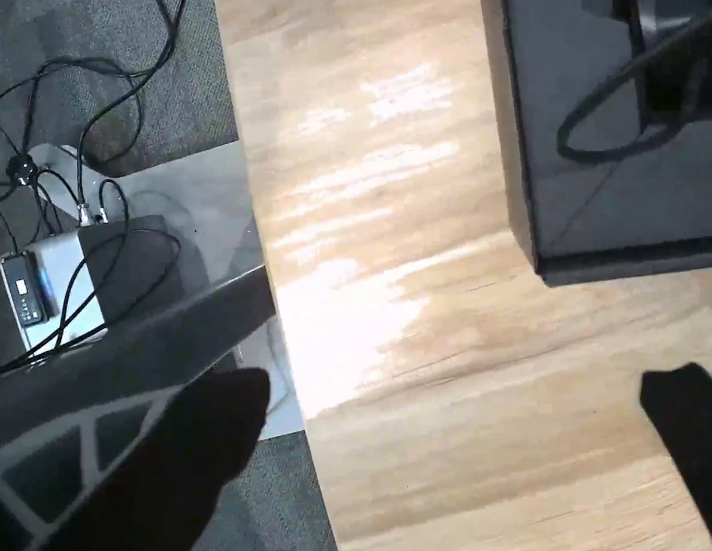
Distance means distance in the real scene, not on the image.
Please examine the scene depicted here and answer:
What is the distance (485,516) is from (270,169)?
0.861 ft

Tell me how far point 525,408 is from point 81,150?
1.10m

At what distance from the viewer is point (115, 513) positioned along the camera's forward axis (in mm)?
77

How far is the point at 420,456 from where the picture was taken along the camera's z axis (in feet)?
1.24

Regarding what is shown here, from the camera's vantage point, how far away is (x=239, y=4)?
0.35m

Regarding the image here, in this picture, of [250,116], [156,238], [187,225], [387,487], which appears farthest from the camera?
[187,225]

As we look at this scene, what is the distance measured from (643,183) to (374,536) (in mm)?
306

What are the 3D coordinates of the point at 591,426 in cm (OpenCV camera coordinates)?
(14.6, 9.8, 35.3)

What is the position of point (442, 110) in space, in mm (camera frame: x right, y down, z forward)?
(49, -98, 335)

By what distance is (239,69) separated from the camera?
0.35 metres

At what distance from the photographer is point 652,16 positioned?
0.18 m

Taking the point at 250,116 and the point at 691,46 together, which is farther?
the point at 250,116

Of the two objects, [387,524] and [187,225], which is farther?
[187,225]

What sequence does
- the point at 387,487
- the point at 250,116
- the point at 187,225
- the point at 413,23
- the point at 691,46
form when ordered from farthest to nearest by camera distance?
the point at 187,225
the point at 387,487
the point at 250,116
the point at 413,23
the point at 691,46

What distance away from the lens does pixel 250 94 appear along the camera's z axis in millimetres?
354

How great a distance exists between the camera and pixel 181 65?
3.704 feet

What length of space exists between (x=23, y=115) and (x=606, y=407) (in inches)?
50.49

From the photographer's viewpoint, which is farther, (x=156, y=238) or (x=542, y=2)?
(x=156, y=238)

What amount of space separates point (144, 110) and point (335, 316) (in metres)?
0.95

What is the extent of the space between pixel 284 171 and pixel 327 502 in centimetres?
21.9

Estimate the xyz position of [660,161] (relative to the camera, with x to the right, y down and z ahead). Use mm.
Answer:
(104, -39, 185)

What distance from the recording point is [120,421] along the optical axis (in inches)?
3.59

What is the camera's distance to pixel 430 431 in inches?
14.68
